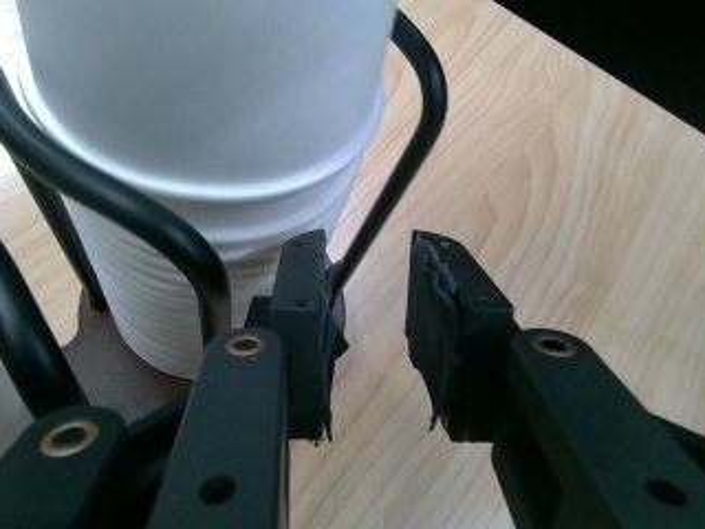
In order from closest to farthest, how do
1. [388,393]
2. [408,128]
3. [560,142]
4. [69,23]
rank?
[69,23], [388,393], [408,128], [560,142]

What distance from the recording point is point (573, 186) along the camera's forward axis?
1.019 ft

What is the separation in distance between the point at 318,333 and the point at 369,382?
0.135 meters

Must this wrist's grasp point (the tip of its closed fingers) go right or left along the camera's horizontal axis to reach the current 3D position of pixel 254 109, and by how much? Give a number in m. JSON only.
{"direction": "left", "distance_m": 0.019}

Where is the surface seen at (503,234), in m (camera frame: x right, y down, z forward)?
(0.083, -0.017, 0.272)

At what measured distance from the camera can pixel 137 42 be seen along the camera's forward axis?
0.224ft

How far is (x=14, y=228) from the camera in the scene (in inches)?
7.83

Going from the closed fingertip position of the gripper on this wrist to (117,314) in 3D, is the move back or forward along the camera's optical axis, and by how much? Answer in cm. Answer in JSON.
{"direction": "forward", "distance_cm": 4.3}

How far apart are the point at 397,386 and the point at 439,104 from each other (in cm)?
12.8

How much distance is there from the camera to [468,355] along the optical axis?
0.080 meters

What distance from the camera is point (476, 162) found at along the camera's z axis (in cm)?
29.8

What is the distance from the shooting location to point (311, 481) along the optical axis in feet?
0.590

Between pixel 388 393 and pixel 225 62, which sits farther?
pixel 388 393

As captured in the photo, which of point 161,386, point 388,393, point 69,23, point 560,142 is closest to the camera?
point 69,23

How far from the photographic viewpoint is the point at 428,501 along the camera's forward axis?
0.618ft

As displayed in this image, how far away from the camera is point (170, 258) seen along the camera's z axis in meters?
0.076

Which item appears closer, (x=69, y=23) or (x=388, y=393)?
(x=69, y=23)

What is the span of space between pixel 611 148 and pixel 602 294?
12.8cm

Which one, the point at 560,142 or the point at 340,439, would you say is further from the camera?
the point at 560,142

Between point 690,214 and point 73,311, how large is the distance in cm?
36.6

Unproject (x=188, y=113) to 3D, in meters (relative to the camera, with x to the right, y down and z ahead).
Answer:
(-0.028, -0.025, 0.078)

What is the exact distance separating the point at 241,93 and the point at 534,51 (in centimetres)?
37.2

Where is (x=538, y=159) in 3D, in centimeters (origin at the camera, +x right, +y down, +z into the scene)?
(11.9, -6.7, 31.4)

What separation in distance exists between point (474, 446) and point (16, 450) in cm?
18.6

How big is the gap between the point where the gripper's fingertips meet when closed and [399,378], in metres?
0.108

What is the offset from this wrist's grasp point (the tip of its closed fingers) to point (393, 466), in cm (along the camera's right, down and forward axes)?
(1.4, 7.3, 7.7)

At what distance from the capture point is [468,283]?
0.086m
